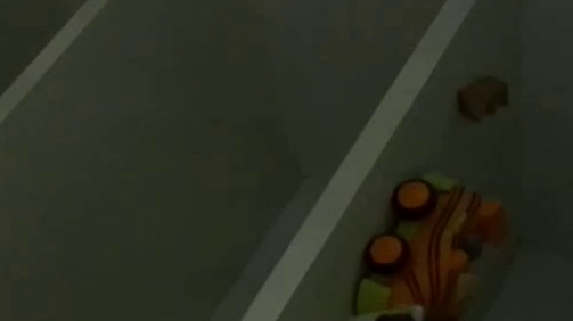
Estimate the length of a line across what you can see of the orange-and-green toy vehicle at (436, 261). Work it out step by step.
Physical size ≈ 6.9 cm
Endpoints: (379, 234), (474, 280)
Size in pixels = sqrt((474 - 379)^2 + (280 - 234)^2) = 106 px
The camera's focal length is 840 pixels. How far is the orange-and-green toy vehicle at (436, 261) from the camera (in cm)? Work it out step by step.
Depth = focal length * physical size / size in pixels = 840 * 6.9 / 106 = 54.7 cm
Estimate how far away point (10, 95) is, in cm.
64.8
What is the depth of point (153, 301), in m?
0.853
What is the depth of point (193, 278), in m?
0.905
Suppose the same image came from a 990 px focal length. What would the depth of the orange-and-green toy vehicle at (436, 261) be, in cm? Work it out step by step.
Depth = focal length * physical size / size in pixels = 990 * 6.9 / 106 = 64.4 cm
